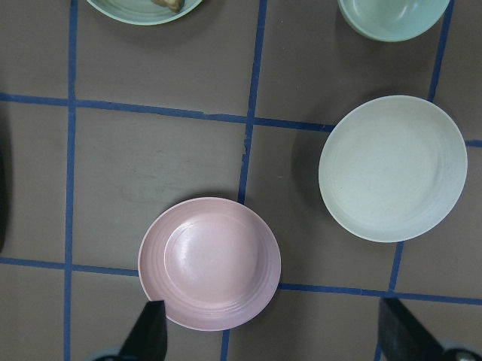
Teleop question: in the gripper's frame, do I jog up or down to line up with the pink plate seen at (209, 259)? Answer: Down.
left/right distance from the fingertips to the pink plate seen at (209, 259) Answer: 6.5 cm left.
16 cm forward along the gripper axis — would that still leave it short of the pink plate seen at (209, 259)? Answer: Yes.
